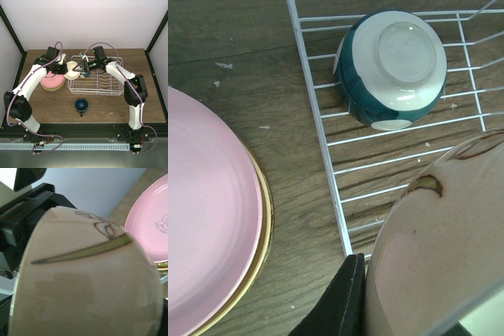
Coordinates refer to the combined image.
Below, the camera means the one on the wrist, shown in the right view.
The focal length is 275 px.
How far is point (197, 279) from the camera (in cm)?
21.5
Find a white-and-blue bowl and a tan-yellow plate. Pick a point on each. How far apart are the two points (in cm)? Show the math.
White-and-blue bowl: pixel (391, 66), depth ~ 23.5 cm
Tan-yellow plate: pixel (265, 230), depth ~ 23.0 cm
Difference across the image ~ 17.7 cm
Depth difference = 23.5 - 23.0 = 0.5 cm
Straight-line distance = sqrt(difference across the image**2 + depth difference**2) = sqrt(17.7**2 + 0.5**2) = 17.7 cm
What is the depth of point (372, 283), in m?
0.075
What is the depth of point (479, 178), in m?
0.071
